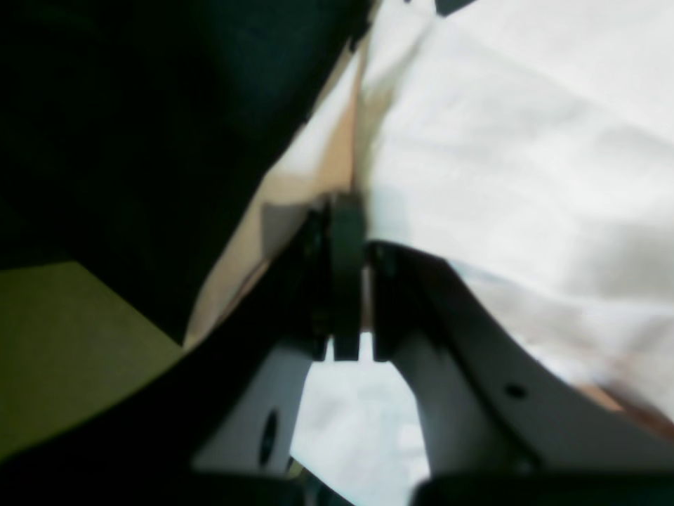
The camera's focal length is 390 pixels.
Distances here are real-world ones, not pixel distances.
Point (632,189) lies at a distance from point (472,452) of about 11.1 cm.
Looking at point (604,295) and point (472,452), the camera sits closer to point (472,452).
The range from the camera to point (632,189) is 12.1 cm.
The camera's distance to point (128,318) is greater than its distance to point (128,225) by 91.2 cm.
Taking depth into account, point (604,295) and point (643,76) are 7.2 cm apart.
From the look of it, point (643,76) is 11.7 cm from the camera.
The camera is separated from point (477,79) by 12.5 cm.
